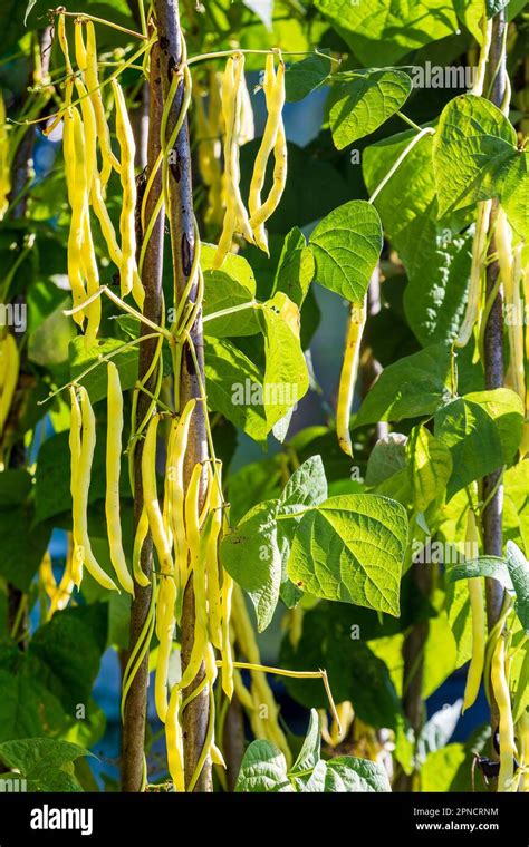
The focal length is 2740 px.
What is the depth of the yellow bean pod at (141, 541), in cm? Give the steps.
Edges: (143, 506), (144, 587)
True span ≈ 6.1 cm
Apparent span = √((144 − 143)² + (587 − 506)²) = 81 px
Depth = focal length × true span ÷ apparent span = 2740 × 6.1 ÷ 81 = 206.3 cm
